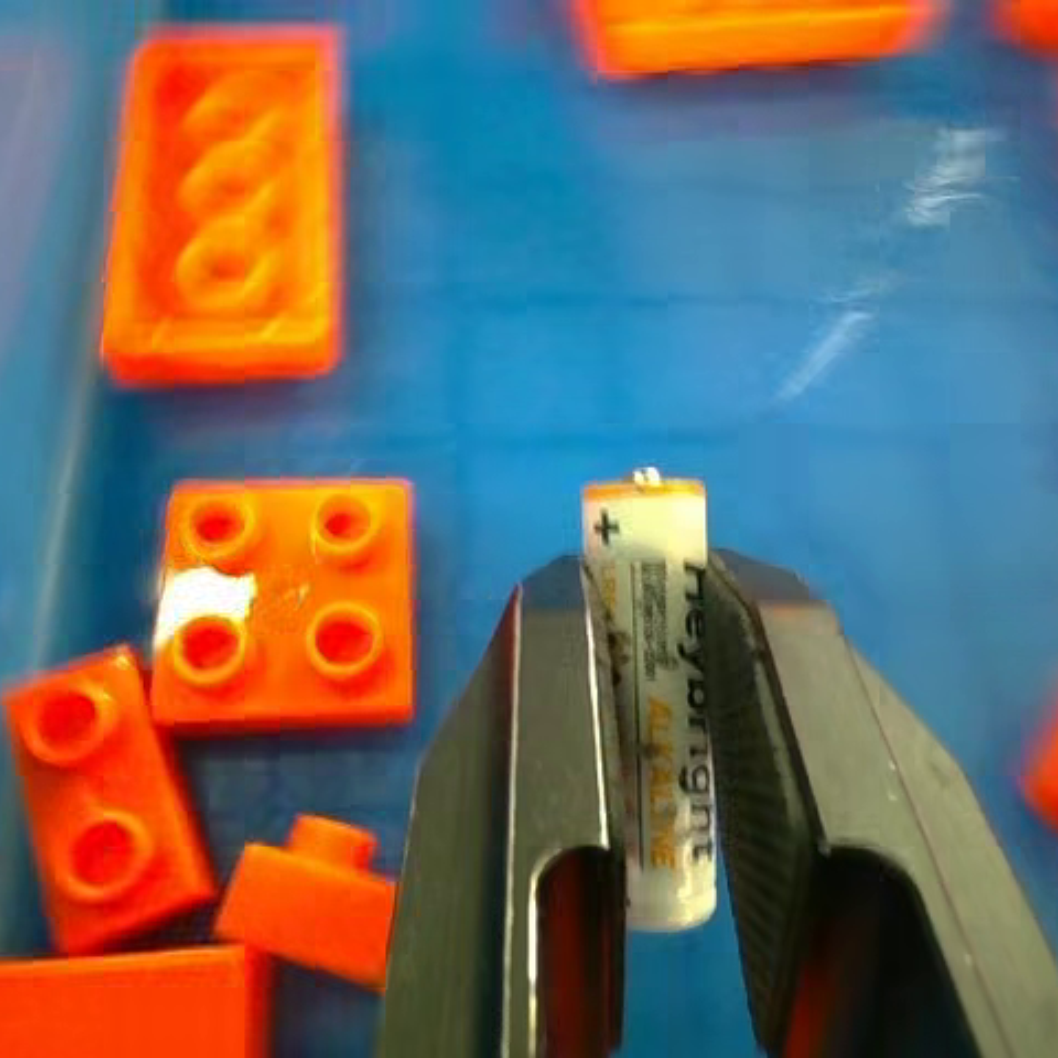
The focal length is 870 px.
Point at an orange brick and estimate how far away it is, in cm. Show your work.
Position in the image: (122, 865)
Edges: (56, 672), (138, 928)
Span in pixels = sqrt((138 - 56)^2 + (928 - 672)^2) = 269 px
Real span ≈ 3.1 cm
Distance from the camera = focal length * real span / span in pixels = 870 * 3.1 / 269 = 10.0 cm
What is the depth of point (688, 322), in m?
0.148
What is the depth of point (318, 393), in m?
0.133
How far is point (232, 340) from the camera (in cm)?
12.7
